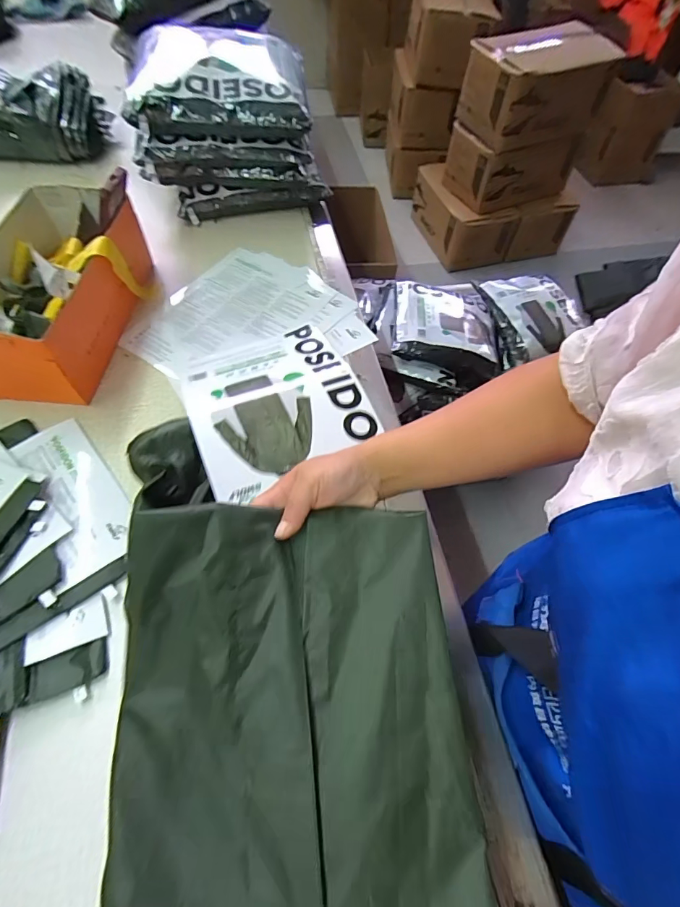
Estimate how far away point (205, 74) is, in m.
0.666
